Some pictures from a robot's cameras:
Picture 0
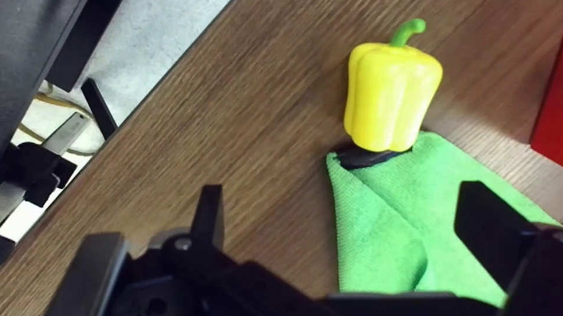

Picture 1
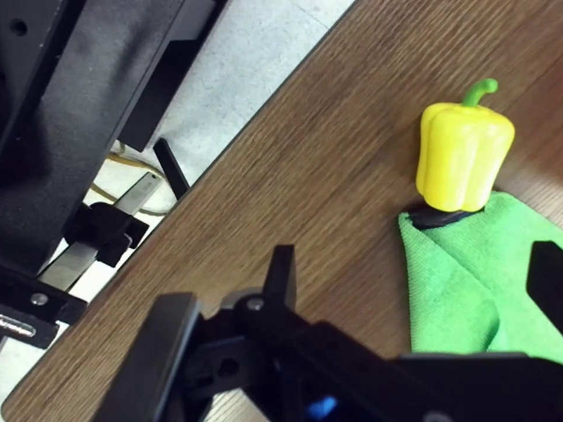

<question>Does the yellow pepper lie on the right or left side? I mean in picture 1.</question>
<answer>right</answer>
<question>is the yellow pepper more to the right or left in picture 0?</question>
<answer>right</answer>
